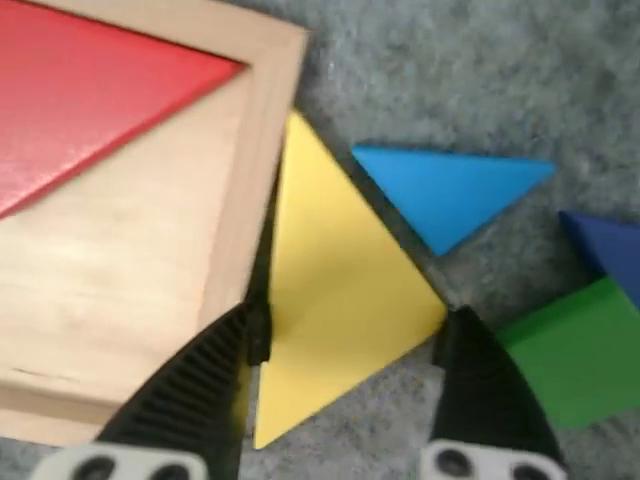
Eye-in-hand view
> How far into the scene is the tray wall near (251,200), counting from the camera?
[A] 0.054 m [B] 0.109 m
B
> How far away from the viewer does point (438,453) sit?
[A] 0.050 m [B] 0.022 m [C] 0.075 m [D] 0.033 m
C
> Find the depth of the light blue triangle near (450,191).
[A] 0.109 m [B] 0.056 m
A
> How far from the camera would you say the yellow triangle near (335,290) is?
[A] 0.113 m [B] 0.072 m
A
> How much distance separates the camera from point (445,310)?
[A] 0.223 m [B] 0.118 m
B
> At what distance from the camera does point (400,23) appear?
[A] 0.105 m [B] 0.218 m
A
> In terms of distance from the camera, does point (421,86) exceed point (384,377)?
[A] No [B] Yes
A
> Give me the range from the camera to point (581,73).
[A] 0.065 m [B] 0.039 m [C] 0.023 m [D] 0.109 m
D
